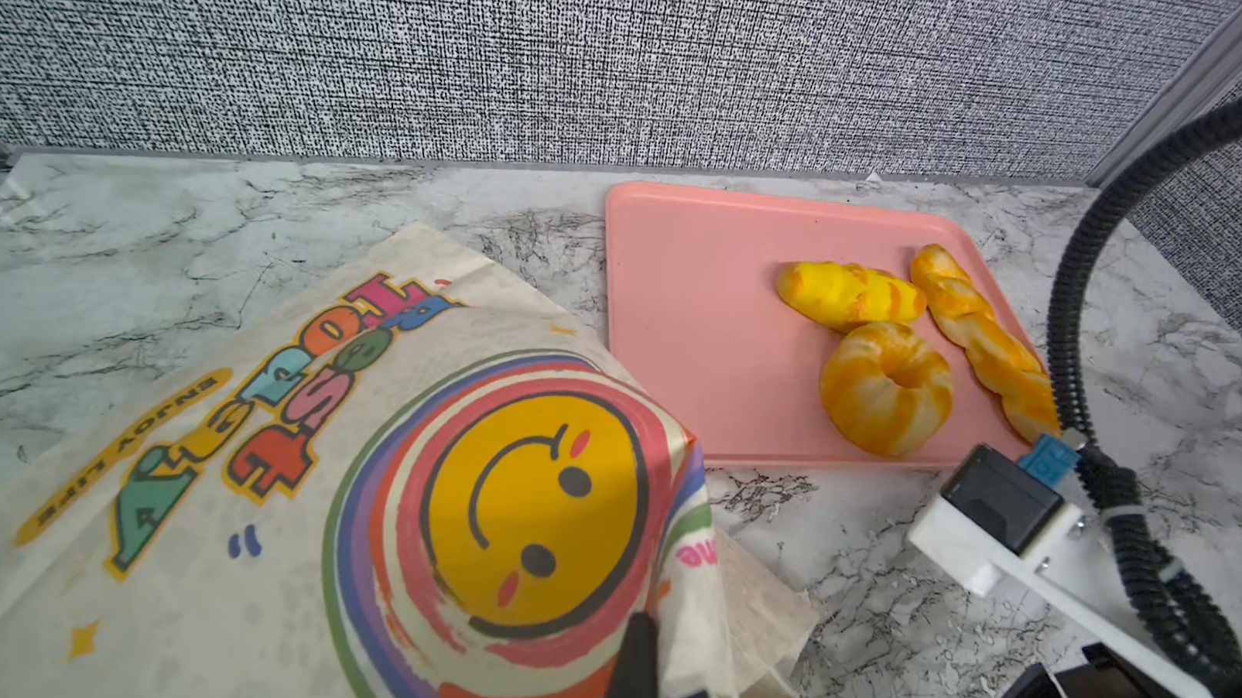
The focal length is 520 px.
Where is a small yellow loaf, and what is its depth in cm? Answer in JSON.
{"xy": [843, 295], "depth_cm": 41.8}
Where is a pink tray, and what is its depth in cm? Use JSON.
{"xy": [720, 350], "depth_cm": 40.2}
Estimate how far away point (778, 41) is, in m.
0.49
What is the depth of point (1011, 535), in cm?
17.2
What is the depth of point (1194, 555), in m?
0.39
